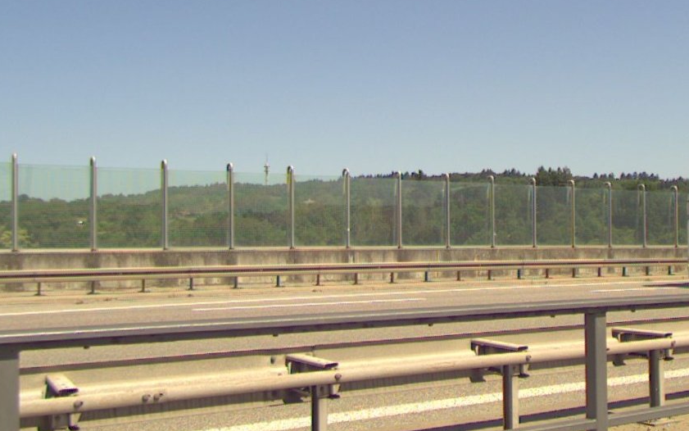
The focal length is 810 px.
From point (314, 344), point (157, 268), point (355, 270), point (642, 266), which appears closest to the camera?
point (314, 344)

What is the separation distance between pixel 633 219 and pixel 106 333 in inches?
1033

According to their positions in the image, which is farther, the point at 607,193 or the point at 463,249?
the point at 607,193

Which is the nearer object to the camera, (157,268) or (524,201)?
(157,268)

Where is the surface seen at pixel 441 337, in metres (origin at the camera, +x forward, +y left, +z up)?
(11.25, -1.36, -1.63)

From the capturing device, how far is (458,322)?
13.0 metres

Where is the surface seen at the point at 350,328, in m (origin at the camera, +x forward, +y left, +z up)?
(12.51, -0.10, -1.68)

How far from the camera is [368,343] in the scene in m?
10.7

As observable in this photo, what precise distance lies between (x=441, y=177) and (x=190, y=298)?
39.7 feet

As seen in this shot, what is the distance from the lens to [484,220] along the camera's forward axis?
29.5m

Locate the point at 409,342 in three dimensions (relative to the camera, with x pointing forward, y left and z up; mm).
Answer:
(10652, -860, -1613)

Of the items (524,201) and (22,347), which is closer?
(22,347)

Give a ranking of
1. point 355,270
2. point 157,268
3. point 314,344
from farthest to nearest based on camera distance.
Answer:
point 355,270 → point 157,268 → point 314,344

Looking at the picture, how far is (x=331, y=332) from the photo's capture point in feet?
39.8

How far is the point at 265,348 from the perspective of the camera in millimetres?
10054

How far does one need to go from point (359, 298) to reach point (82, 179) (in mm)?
8922

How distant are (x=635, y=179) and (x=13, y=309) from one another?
25.3 meters

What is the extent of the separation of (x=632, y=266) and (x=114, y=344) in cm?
2607

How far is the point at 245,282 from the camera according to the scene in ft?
76.4

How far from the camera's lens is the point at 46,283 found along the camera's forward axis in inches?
865

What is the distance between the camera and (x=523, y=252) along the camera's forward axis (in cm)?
2997

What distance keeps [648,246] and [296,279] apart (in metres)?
16.5

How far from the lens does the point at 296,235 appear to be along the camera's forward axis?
2576cm
